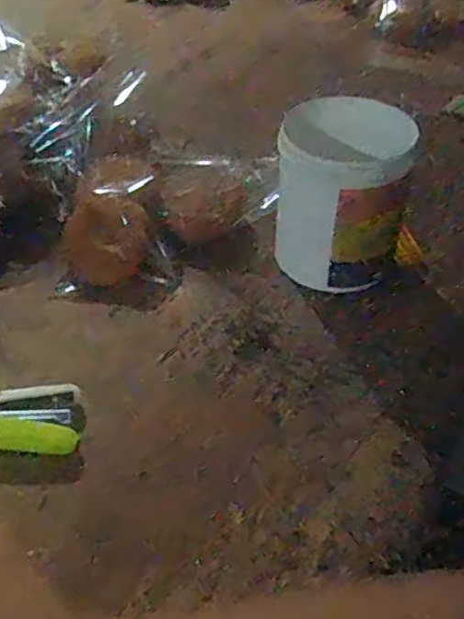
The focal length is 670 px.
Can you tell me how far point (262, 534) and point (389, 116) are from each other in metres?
0.34

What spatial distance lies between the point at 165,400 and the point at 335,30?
2.213 ft

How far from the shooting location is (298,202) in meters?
0.53

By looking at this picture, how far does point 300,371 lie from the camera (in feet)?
1.67

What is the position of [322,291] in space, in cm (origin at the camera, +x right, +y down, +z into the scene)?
(7.5, -1.5, 55.6)

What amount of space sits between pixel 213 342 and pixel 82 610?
218 millimetres

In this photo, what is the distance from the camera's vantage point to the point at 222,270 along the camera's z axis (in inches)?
22.70

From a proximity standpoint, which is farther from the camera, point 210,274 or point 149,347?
point 210,274

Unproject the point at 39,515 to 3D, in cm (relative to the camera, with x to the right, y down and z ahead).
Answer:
(-12.1, 12.9, 41.3)

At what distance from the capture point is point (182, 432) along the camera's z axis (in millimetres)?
467

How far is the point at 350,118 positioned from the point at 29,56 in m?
0.35

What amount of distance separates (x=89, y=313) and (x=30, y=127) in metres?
0.20

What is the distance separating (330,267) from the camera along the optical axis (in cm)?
54.3

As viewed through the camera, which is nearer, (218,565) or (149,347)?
(218,565)

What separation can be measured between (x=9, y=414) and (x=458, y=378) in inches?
12.26

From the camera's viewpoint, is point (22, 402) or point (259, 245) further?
point (259, 245)

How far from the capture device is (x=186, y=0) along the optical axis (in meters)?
1.01

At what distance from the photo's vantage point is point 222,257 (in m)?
0.58

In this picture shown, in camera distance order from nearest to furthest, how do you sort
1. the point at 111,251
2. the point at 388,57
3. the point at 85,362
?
the point at 85,362 < the point at 111,251 < the point at 388,57

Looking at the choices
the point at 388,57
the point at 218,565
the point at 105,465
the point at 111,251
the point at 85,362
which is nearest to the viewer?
the point at 218,565

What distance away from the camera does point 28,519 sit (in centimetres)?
40.9

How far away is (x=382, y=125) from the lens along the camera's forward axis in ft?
1.79

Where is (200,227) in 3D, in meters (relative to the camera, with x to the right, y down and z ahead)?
(-0.028, -0.072, 0.593)
